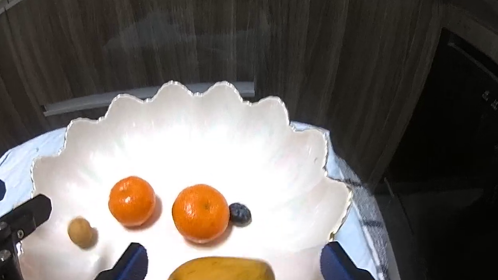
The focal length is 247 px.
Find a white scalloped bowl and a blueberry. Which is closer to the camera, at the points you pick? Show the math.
White scalloped bowl: at (198, 125), depth ≈ 27.1 cm
Blueberry: at (240, 213), depth ≈ 21.2 cm
Compare the depths: 21.2 < 27.1
Closer: blueberry
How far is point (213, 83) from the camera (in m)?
0.51
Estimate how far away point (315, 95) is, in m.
0.52
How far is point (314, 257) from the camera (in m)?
0.15
